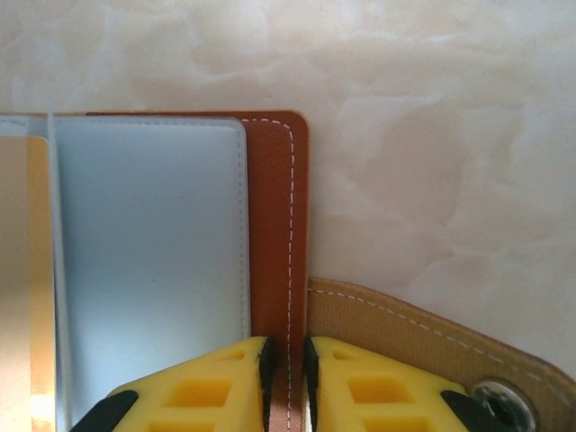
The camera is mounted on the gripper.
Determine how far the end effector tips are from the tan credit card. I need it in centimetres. about 7.4 cm
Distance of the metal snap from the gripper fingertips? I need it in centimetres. about 4.8 cm
